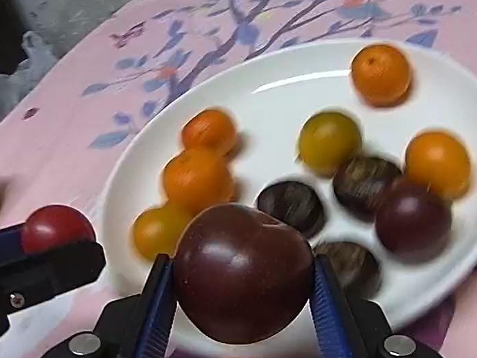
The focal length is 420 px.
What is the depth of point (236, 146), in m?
0.31
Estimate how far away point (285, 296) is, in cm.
10.5
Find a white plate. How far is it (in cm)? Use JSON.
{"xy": [269, 93], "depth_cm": 33.6}
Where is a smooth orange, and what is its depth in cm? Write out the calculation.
Pixel: (379, 69)
Edges: (381, 43), (381, 106)
Size in pixels = 106 - 43 = 63 px
Real size: about 4.3 cm
Distance from the camera = focal length * real size / size in pixels = 420 * 4.3 / 63 = 28.7 cm
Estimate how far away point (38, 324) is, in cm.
24.8
